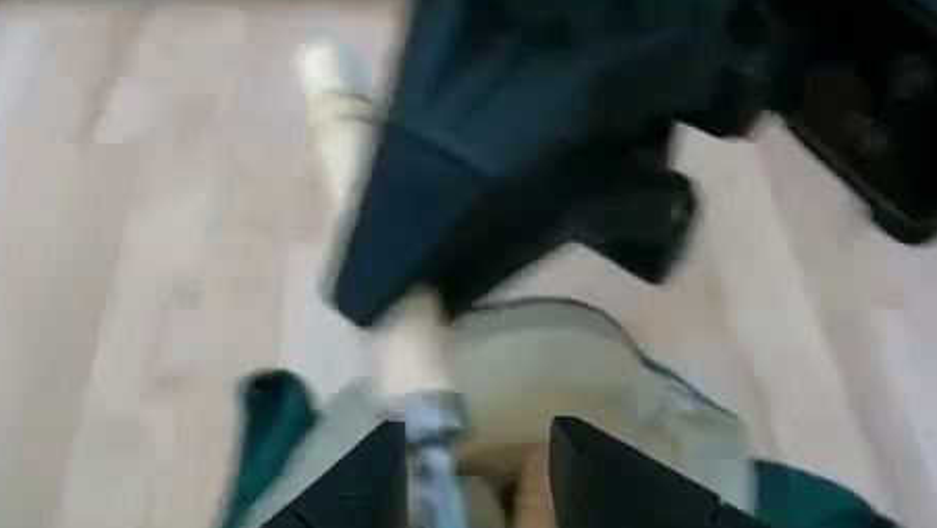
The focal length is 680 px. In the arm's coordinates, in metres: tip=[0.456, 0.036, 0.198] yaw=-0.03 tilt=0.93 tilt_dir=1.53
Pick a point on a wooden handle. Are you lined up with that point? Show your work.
Wooden handle: at (343, 113)
Spot straight below the gripper: (467, 467)
Offset right in the picture ≈ -0.025 m
Offset up in the picture ≈ 0.080 m
Picture right, in the arm's axes = (cos(yaw), sin(yaw)) = (cos(-0.03), sin(-0.03)) = (1.000, -0.030)
Picture up, in the arm's axes = (-sin(yaw), cos(yaw)) = (0.030, 1.000)
Move = offset right × picture right + offset up × picture up = -0.025 × (1.000, -0.030) + 0.080 × (0.030, 1.000) = (-0.023, 0.081) m
New position = tip + move = (0.456, 0.036) + (-0.023, 0.081) = (0.433, 0.117) m
Length of the move = √((-0.023)² + 0.081²) = 0.084 m
Lined up (within 0.02 m)? 0.084 ≥ 0.02, so no
